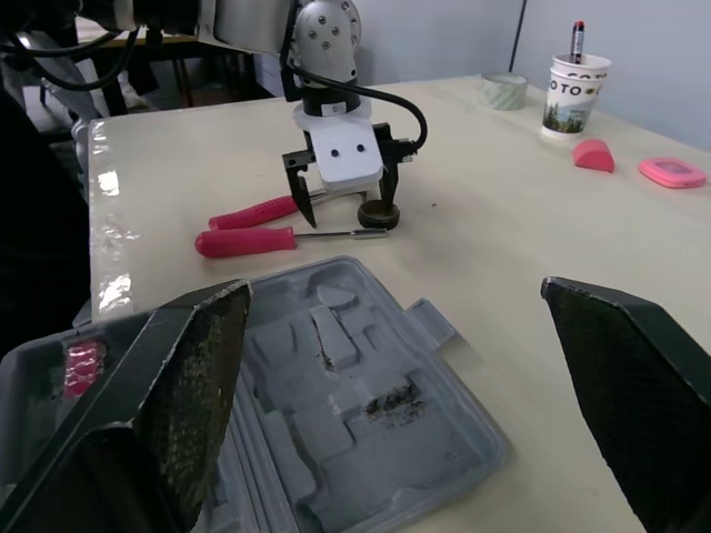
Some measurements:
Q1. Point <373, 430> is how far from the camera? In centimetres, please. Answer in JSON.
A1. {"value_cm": 25.1}

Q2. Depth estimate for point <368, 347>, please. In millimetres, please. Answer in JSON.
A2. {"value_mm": 293}

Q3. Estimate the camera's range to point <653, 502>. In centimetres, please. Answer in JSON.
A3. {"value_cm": 6.6}

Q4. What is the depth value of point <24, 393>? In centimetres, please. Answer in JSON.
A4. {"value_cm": 26.3}

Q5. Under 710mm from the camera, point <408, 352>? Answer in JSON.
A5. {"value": true}

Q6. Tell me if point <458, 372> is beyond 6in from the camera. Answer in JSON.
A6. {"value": true}

